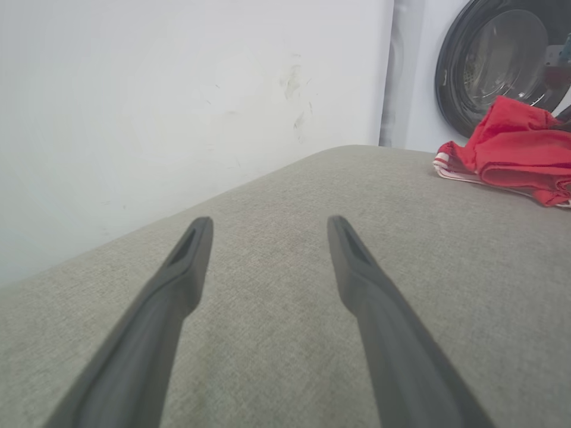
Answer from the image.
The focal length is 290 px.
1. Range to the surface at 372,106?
The surface at 372,106 has a depth from the camera of 39.8 in.
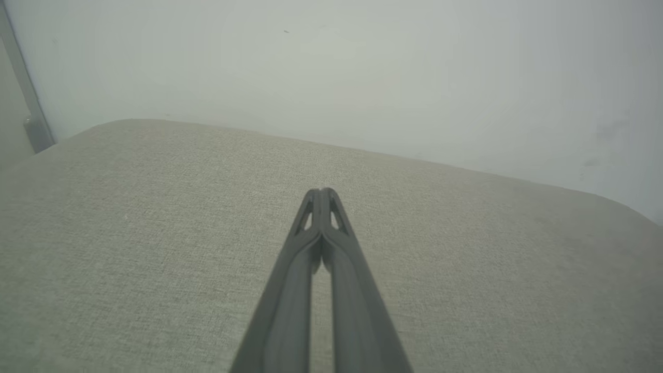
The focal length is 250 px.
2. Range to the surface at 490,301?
The surface at 490,301 has a depth from the camera of 9.0 in.
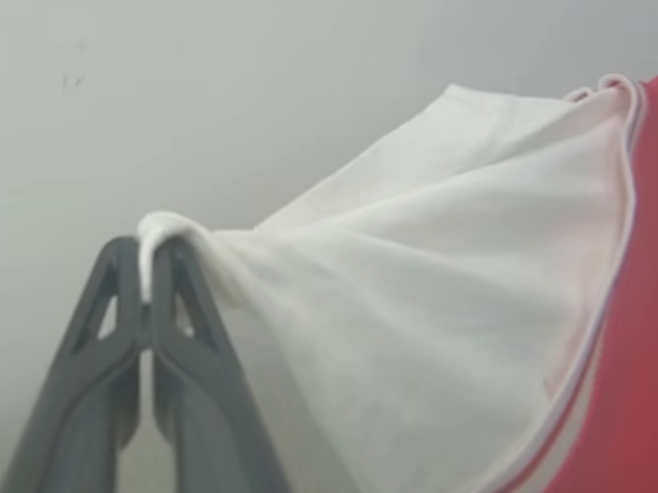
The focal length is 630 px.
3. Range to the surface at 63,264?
The surface at 63,264 has a depth from the camera of 23.4 in.
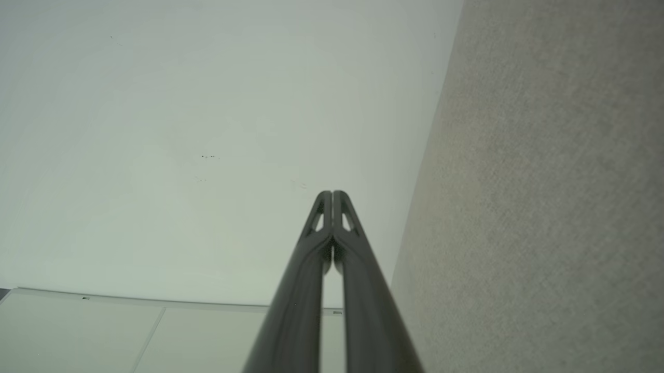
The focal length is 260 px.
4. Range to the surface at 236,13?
The surface at 236,13 has a depth from the camera of 18.9 in.
